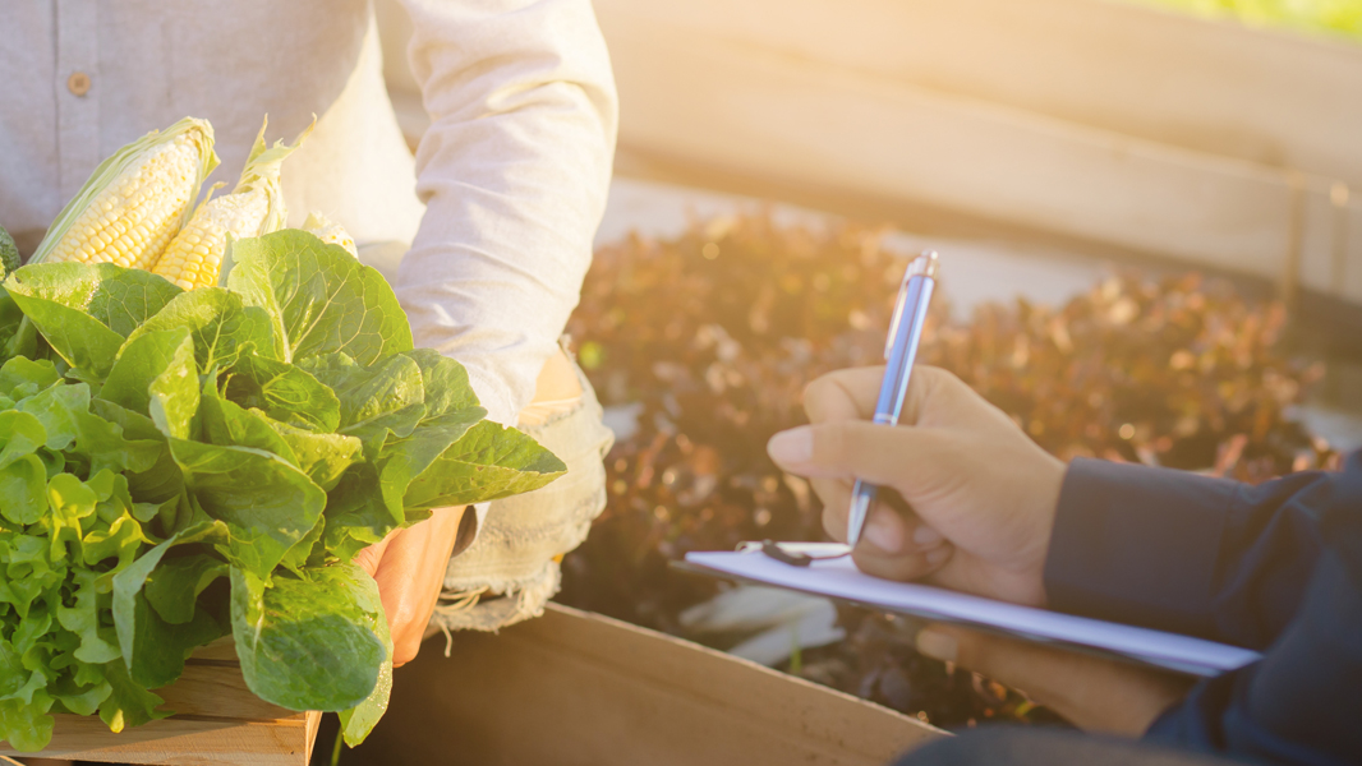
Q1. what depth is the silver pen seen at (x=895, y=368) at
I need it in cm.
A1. 62.2 centimeters

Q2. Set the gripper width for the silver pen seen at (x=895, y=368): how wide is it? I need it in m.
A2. 0.011 meters

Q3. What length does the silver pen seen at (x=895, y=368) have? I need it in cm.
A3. 15.2 centimeters

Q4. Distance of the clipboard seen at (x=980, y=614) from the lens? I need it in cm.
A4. 50.7 centimeters

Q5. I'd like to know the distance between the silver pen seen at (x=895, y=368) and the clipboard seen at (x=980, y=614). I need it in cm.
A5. 15.3 centimeters

